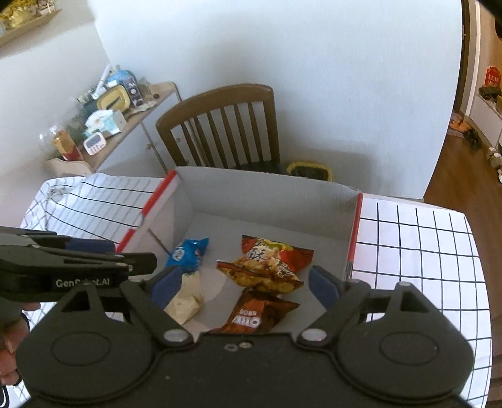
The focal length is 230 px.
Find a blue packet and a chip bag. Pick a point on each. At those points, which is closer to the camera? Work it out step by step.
Blue packet: pixel (187, 255), depth: about 31.8 cm
Chip bag: pixel (269, 265), depth: about 26.1 cm
Compare the depths: 26.1 < 31.8
Closer to the camera: chip bag
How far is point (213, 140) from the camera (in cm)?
94.0
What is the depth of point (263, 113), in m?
0.861
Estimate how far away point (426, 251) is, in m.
0.284
